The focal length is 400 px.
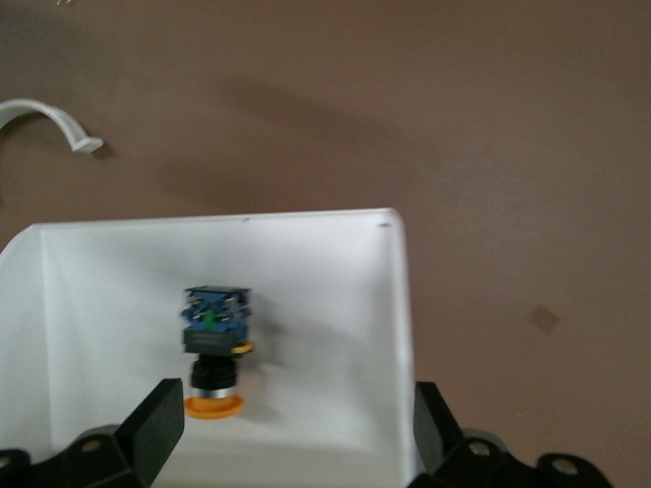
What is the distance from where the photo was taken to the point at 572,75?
1.383 feet

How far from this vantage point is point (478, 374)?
45.3 cm

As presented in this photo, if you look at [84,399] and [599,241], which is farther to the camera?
[599,241]

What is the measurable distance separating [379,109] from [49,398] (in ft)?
1.342

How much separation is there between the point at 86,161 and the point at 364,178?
0.351 metres

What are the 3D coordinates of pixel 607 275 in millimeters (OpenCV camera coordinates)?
(308, 32, 430)

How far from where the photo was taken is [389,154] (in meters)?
0.450

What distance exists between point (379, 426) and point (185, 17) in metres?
0.491

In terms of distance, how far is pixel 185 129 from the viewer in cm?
47.6

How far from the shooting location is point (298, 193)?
0.465m

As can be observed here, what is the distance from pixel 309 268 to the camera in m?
0.261

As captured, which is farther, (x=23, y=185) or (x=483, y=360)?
(x=23, y=185)

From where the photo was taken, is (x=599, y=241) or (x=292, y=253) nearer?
(x=292, y=253)

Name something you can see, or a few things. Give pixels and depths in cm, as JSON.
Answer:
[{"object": "drawer floor", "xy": [326, 304], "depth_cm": 26.6}]

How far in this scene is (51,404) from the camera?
0.943 ft

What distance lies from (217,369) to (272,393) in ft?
0.165

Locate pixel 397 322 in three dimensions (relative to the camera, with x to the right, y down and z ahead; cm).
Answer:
(4.5, 5.0, 25.7)

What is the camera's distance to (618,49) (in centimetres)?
41.5
